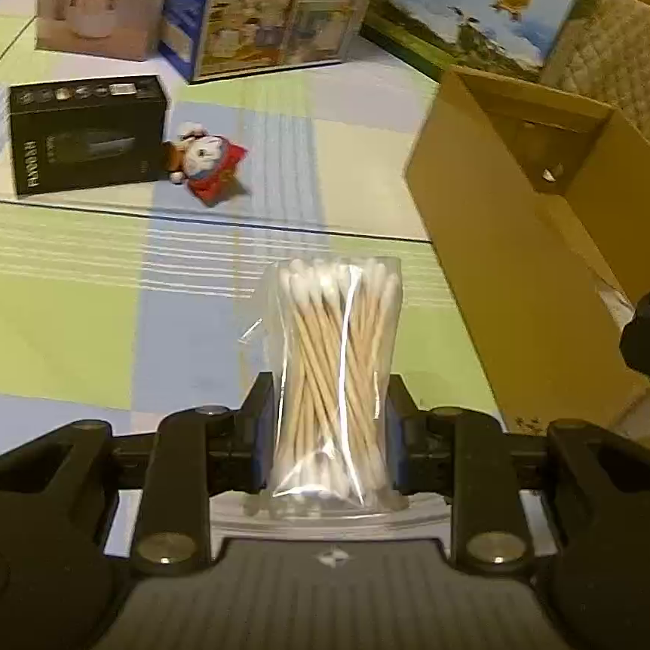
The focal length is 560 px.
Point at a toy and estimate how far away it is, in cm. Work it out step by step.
Location: (203, 161)
Opposite edges: (188, 186), (216, 136)
Apparent size = √((216 - 188)² + (186 - 136)²) = 57 px
True size ≈ 4.7 cm
Depth = focal length × true size / apparent size = 560 × 4.7 / 57 = 46.2 cm
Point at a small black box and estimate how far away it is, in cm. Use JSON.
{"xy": [85, 131], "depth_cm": 39.0}
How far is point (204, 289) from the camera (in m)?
0.39
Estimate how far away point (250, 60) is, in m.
0.61
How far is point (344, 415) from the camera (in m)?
0.13
